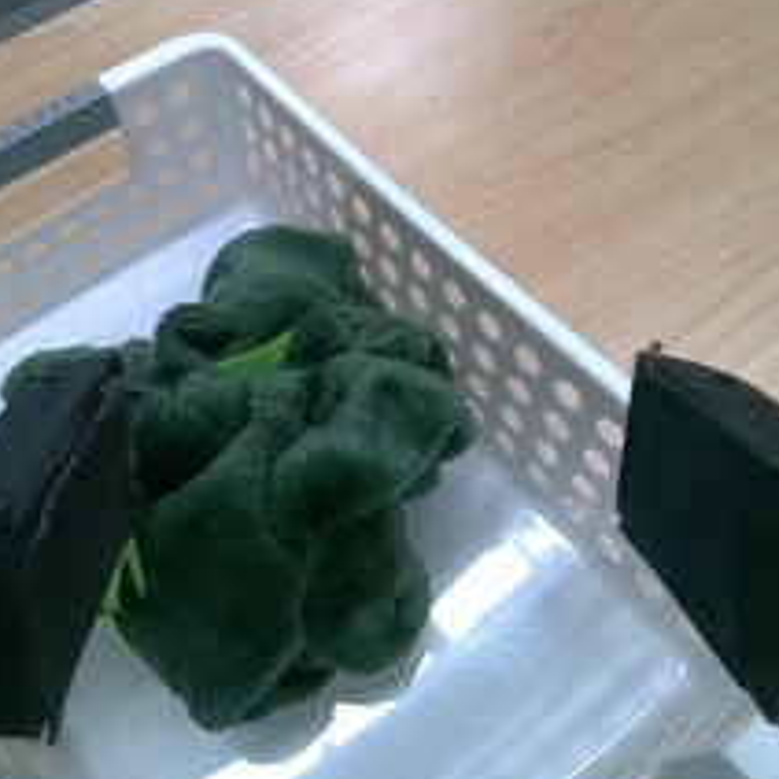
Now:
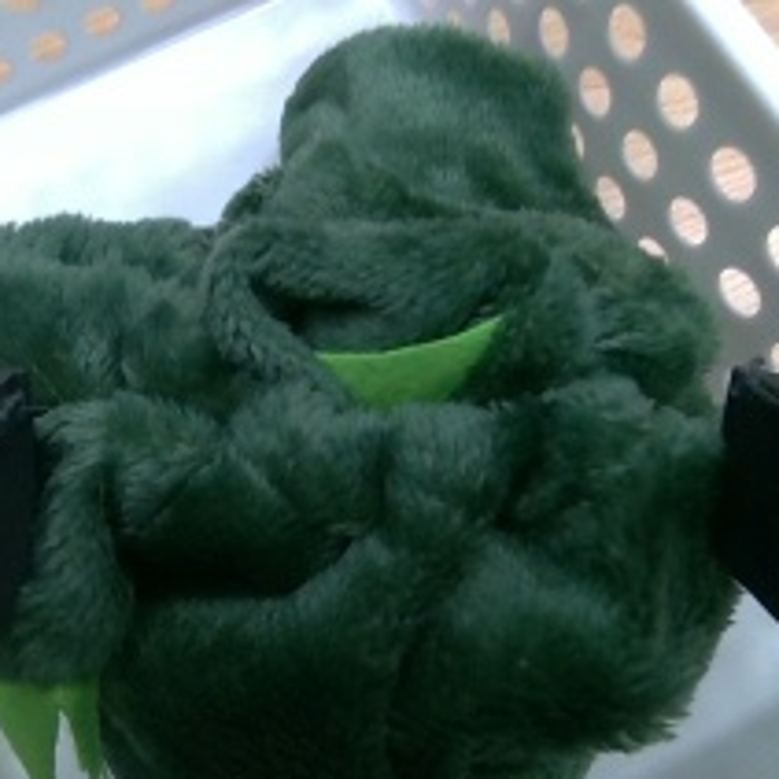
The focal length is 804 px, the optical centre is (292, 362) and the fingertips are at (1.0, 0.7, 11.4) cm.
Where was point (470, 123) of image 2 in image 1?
[297, 270]
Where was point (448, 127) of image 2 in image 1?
[285, 274]
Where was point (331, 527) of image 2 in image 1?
[226, 422]
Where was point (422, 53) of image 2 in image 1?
[267, 240]
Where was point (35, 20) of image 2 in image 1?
[47, 264]
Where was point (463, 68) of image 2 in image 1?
[289, 243]
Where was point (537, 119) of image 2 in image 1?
[335, 264]
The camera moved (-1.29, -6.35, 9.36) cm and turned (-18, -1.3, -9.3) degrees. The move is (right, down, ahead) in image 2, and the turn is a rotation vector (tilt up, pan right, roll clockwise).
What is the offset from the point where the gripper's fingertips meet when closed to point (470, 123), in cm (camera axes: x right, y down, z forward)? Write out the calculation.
Match in image 1: (297, 270)
Lens distortion: small
With the camera's turn undone = (297, 270) rotated by (18, 1.3, 9.3) degrees = (355, 0)
Disparity in y = 0 - 123 = -123 px
Pixels from centre = 0 - 362 = -362 px
Depth = (focal length * move down - pixels from centre * move ahead) / disparity = (804 * (-6.35) - (-362) * 9.36) / (-123) = (-5105.4 - (-3388.32)) / (-123) = -1717.08 / (-123) = 14.0 cm
Right of the camera = (x - centre x) * depth / focal length = (470 - 292) * 14.0 / 804 = 3.1 cm
Down from the camera = (y - centre y) * depth / focal length = (123 - 362) * 14.0 / 804 = -4.2 cm
Offset = (right, down, depth) - fingertips = (3.1, -4.2, 14.0) - (1.0, 0.7, 11.4) = (2.1, -4.9, 2.6) cm
Would the fingertips close on that exact spot? no
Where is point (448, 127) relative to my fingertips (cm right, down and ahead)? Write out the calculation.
Match in image 1: (285, 274)
Lens distortion: small
With the camera's turn undone = (285, 274) rotated by (18, 1.3, 9.3) degrees = (341, 3)
Disparity in y = 3 - 127 = -124 px
Pixels from centre = 3 - 362 = -359 px
Depth = (focal length * move down - pixels from centre * move ahead) / disparity = (804 * (-6.35) - (-359) * 9.36) / (-124) = (-5105.4 - (-3360.24)) / (-124) = -1745.16 / (-124) = 14.1 cm
Right of the camera = (x - centre x) * depth / focal length = (448 - 292) * 14.1 / 804 = 2.7 cm
Down from the camera = (y - centre y) * depth / focal length = (127 - 362) * 14.1 / 804 = -4.1 cm
Offset = (right, down, depth) - fingertips = (2.7, -4.1, 14.1) - (1.0, 0.7, 11.4) = (1.7, -4.8, 2.7) cm
Would the fingertips close on that exact spot? no
